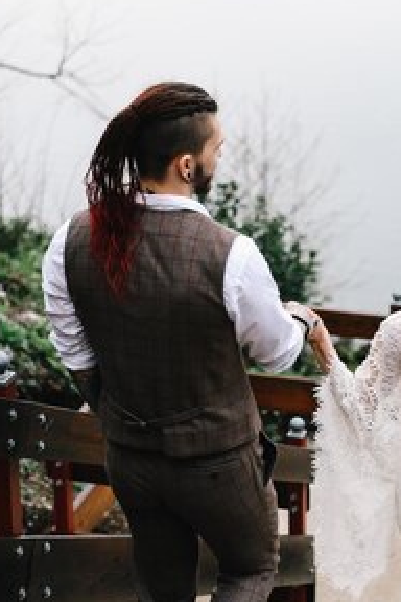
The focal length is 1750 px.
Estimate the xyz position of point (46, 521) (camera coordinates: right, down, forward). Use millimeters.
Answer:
(-592, 851, 6828)

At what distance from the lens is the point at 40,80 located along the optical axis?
1172 inches

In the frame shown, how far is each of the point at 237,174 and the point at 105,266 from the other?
19.7m

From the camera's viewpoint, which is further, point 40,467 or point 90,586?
point 40,467

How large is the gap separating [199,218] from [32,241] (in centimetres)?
1054

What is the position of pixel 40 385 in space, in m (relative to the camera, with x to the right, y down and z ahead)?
(-0.76, 0.40, 8.42)

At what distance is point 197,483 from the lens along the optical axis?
3.23 meters

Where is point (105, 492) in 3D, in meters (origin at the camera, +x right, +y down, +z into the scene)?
(-0.33, 0.66, 6.07)

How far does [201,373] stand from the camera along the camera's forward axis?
10.3 ft

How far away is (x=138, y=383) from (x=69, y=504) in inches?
68.3

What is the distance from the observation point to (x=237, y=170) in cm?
2289

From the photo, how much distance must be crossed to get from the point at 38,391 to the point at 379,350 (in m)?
4.73

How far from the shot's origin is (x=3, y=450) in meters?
3.45

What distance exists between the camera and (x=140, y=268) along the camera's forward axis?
3116 mm

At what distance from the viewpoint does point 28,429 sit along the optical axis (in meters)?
3.56

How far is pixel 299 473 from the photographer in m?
4.89

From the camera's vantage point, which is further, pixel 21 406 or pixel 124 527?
pixel 124 527

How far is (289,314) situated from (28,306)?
20.4 feet

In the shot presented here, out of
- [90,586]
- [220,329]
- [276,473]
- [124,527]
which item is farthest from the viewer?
[124,527]

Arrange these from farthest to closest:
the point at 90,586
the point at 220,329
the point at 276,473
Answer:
1. the point at 276,473
2. the point at 90,586
3. the point at 220,329

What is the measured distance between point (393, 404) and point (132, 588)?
71 cm

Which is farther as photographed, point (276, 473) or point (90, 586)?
point (276, 473)

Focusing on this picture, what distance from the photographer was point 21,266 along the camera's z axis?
1047 cm
